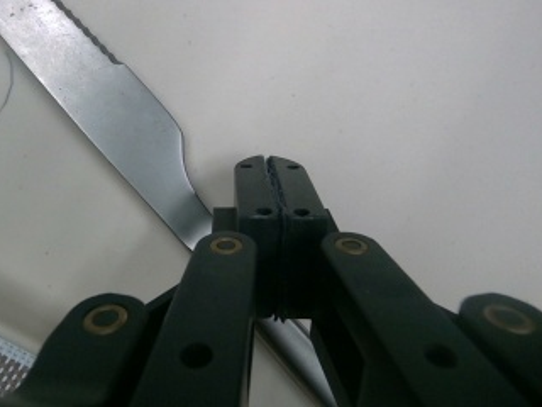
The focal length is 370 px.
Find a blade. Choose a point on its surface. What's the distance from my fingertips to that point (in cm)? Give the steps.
Where the fingertips would meet: at (273, 210), depth ~ 11.2 cm
Blade: at (94, 100), depth ~ 10.1 cm
Forward = object depth - fingertip depth = 10.1 - 11.2 = -1.1 cm
Right of the fingertips ~ -5.0 cm
Down from the fingertips ~ -3.0 cm
Straight-line distance = sqrt(forward**2 + right**2 + down**2) = sqrt((-1.1)**2 + (-5.0)**2 + (-3.0)**2) = 5.9 cm
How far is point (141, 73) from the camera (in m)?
0.104
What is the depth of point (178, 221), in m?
0.106
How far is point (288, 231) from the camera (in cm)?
7.8
